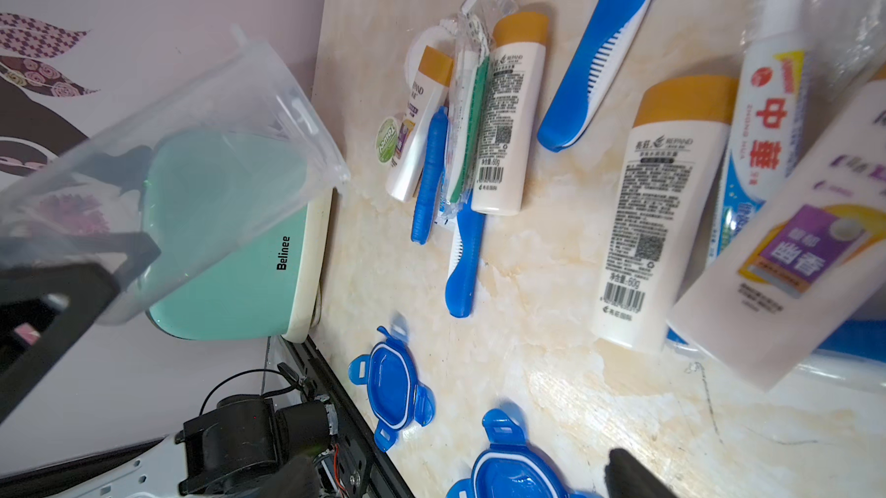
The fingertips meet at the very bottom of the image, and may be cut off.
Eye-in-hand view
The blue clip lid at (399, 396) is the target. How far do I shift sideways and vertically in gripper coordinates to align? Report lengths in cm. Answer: In the gripper frame, pointing the fingers straight at the blue clip lid at (399, 396) calls for a shift of 6.6 cm left and 16.2 cm down.
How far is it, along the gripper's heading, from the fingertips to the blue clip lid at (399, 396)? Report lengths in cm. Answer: The forward offset of the blue clip lid at (399, 396) from the gripper's fingertips along the gripper's axis is 19.5 cm.
